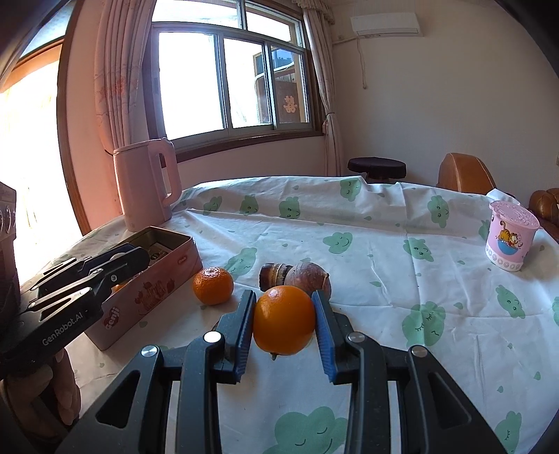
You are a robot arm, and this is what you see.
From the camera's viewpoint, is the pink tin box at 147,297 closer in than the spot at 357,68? Yes.
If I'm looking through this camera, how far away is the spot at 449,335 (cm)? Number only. 14.2
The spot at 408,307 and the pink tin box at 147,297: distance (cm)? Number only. 29.4
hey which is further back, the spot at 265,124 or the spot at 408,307 spot at 265,124
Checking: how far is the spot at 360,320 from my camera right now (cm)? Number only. 18.6
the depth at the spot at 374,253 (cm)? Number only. 28.1
